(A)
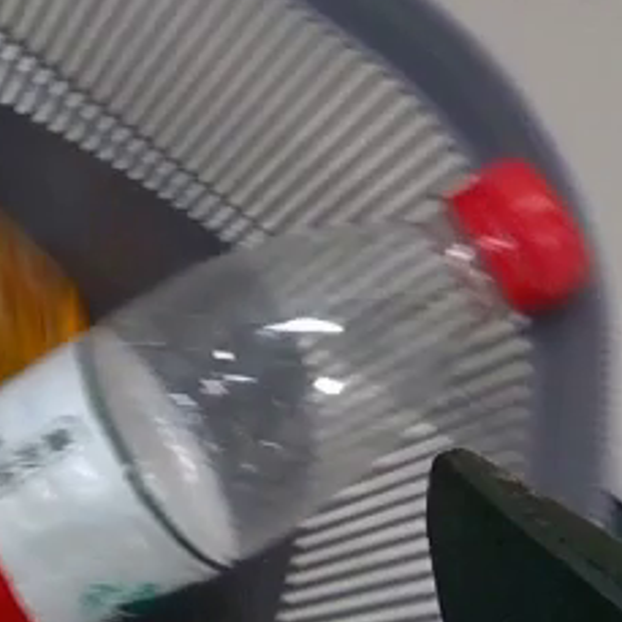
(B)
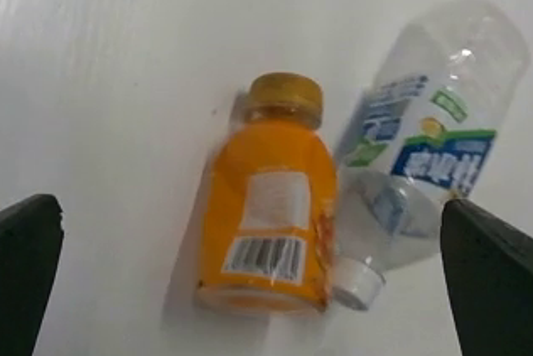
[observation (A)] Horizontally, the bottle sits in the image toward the left.
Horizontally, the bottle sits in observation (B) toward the right.
